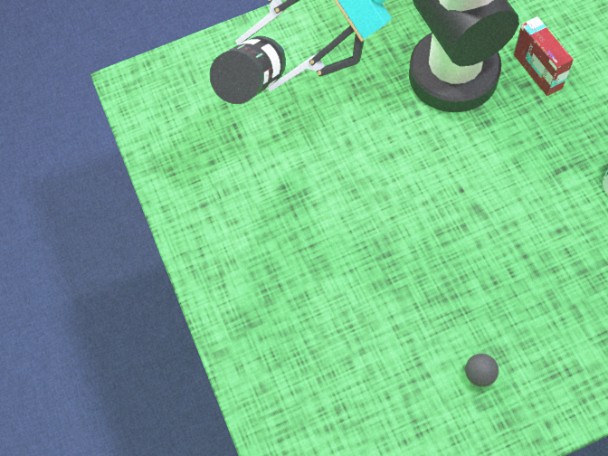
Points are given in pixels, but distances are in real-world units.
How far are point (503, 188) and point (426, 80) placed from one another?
184 mm

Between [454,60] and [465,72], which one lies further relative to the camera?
[465,72]

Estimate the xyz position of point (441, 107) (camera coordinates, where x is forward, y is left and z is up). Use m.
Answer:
(1.165, -0.193, 0.169)

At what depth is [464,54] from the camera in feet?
3.472

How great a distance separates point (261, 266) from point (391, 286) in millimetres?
171

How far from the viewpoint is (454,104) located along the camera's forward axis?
45.38 inches

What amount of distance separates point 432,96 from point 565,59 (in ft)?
0.589

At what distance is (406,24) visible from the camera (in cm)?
124.5

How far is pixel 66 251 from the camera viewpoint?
5.944ft

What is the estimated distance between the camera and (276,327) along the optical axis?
3.465 feet

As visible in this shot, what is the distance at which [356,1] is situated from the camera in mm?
898

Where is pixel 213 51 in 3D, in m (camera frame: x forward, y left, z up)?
(1.247, 0.137, 0.266)

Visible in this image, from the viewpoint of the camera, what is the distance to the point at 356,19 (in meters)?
0.906

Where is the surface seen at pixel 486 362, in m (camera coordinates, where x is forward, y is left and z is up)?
(0.981, -0.214, -0.158)

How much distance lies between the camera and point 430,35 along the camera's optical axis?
119.1 centimetres

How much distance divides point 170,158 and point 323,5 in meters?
0.340

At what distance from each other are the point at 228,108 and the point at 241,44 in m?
0.268

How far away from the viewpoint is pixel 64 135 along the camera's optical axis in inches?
76.42

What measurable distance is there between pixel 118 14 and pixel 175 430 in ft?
3.477

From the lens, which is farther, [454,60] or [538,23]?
[538,23]
